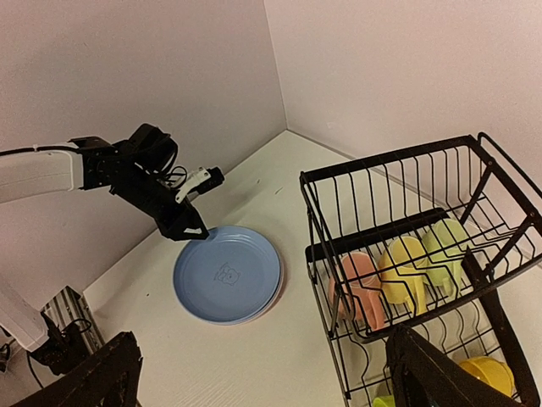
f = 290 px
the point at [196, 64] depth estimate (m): 0.55
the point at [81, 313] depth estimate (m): 0.54
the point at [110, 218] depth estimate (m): 0.59
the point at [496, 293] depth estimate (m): 0.34
